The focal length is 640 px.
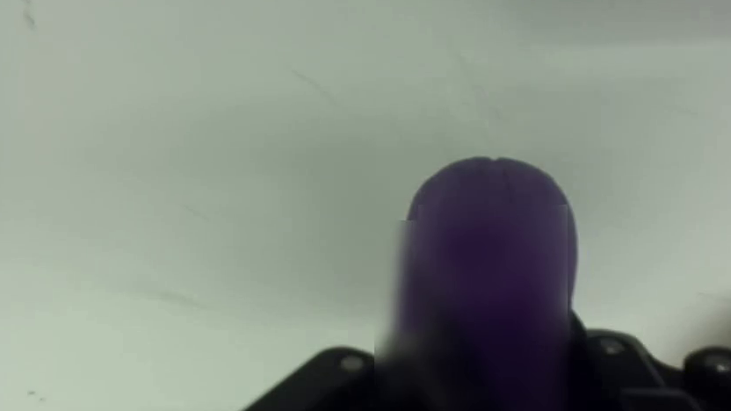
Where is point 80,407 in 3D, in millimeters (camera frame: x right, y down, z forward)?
(-126, 90, 281)

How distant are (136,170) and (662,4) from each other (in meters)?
0.22

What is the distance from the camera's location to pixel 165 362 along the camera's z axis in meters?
0.28

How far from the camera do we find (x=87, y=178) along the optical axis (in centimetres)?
27.5

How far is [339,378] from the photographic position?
0.11 m

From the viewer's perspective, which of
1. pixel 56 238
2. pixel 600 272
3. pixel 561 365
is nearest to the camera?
pixel 561 365

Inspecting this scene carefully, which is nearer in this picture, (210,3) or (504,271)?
(504,271)

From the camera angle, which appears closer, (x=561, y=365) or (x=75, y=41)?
(x=561, y=365)

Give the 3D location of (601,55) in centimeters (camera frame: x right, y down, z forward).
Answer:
(9.1, -5.8, 25.3)

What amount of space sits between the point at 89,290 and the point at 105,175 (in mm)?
51

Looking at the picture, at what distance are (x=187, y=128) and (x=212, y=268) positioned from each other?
5.9 cm

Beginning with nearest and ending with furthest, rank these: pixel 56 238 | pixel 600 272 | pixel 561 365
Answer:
1. pixel 561 365
2. pixel 600 272
3. pixel 56 238

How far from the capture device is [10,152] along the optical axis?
27.7 cm

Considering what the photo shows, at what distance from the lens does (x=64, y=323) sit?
0.28 meters

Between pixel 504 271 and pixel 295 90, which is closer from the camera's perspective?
pixel 504 271

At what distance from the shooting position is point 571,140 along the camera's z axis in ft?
0.84

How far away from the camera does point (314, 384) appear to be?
11.3 cm

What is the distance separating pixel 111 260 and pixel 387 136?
130 millimetres

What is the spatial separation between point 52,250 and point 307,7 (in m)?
0.15

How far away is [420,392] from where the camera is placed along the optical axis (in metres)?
0.11

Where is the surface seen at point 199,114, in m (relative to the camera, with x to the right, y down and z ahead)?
(-0.069, -0.037, 0.269)

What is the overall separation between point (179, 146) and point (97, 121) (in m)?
0.04

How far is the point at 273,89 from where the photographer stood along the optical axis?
26.6 cm
